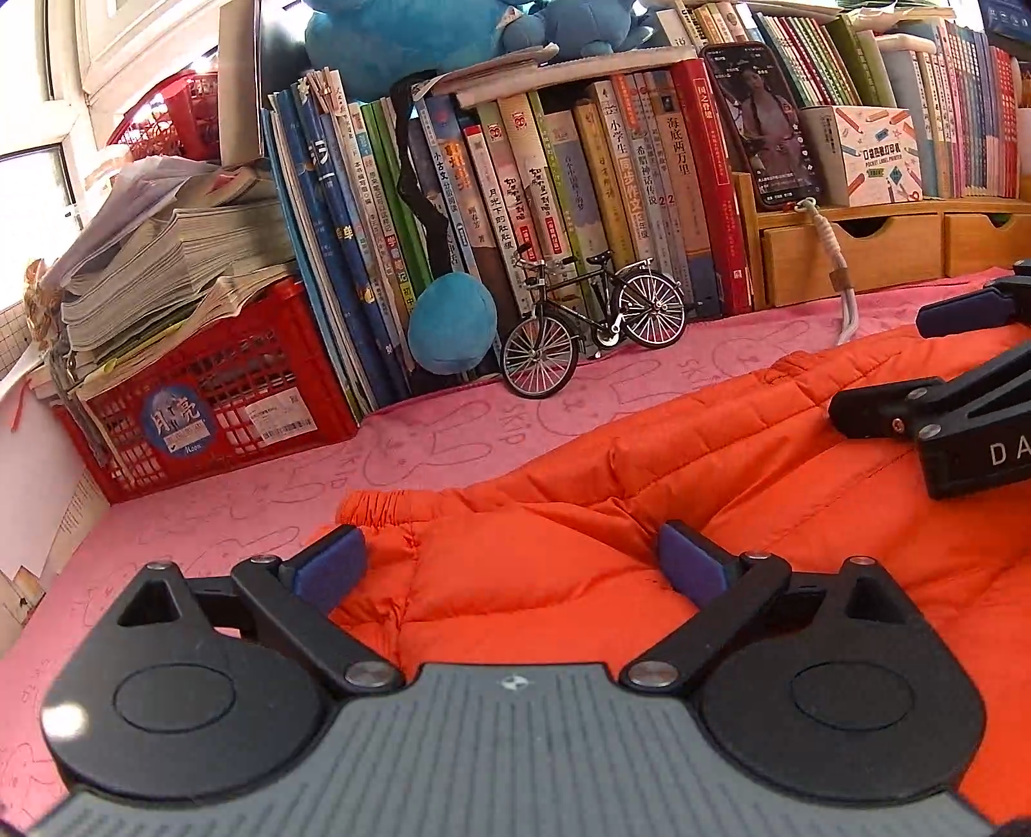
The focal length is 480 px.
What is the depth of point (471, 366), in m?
0.364
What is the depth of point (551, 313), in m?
0.359
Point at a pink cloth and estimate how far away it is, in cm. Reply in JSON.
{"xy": [463, 437], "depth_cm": 34.0}
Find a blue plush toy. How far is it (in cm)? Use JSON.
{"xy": [452, 326], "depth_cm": 34.3}
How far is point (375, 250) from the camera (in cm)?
34.4
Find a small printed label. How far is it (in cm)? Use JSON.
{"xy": [281, 416], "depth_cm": 38.4}
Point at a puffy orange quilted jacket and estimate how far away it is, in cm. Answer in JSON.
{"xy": [535, 564], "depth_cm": 12.7}
